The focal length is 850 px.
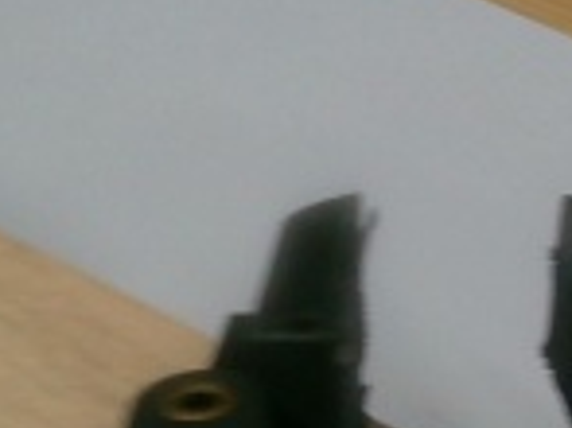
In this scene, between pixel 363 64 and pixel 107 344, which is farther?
pixel 363 64

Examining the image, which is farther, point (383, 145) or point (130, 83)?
point (130, 83)

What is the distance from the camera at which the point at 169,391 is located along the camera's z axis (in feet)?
0.238

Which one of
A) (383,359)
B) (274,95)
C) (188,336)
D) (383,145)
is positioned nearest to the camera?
(188,336)

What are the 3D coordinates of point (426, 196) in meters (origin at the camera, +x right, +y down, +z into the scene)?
(0.051, -0.006, 0.300)

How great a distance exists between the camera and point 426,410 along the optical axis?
9.35 inches

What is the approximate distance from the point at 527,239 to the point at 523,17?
0.139 m

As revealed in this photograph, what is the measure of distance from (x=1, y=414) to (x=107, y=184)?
0.211m

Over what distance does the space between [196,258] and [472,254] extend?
92 millimetres

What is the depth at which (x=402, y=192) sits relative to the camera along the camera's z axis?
0.302 metres

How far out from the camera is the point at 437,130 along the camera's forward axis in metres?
0.325

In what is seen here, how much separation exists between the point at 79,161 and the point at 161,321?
8.70 inches

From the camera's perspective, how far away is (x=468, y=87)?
1.122 ft

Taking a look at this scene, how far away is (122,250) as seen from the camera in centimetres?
29.4

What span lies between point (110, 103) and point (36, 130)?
31mm

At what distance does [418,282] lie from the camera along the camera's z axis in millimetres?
272

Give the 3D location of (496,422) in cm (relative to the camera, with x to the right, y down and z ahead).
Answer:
(5.9, 5.9, 23.2)

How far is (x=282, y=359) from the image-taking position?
7.3 centimetres

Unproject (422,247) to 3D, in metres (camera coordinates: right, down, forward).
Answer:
(0.047, 0.011, 0.283)

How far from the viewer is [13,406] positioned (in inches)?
4.46

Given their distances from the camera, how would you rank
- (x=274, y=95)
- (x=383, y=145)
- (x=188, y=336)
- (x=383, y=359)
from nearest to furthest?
(x=188, y=336), (x=383, y=359), (x=383, y=145), (x=274, y=95)

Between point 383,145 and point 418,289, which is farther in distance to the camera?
point 383,145

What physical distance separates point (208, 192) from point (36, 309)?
190 millimetres
